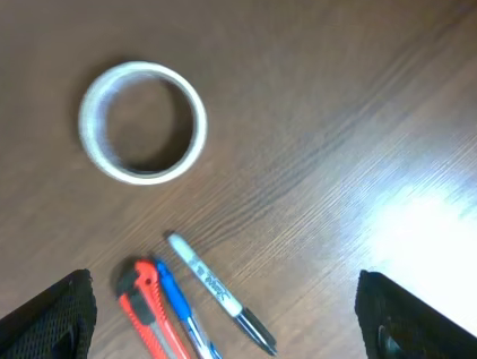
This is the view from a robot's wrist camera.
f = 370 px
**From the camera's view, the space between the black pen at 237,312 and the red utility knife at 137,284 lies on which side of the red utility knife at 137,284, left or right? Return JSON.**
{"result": "right"}

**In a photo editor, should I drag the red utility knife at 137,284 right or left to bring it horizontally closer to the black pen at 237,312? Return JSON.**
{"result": "right"}

